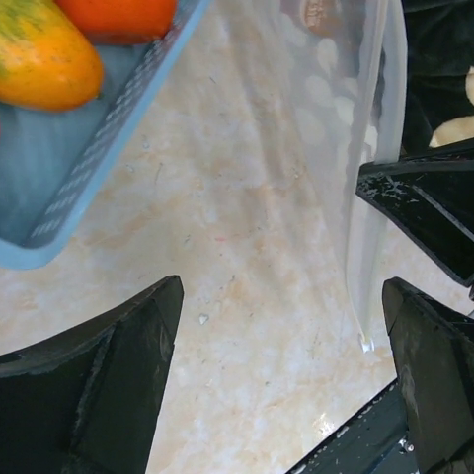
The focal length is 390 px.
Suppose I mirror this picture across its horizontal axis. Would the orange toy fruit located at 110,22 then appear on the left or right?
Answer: Left
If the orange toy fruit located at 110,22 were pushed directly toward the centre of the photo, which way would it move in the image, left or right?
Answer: Right
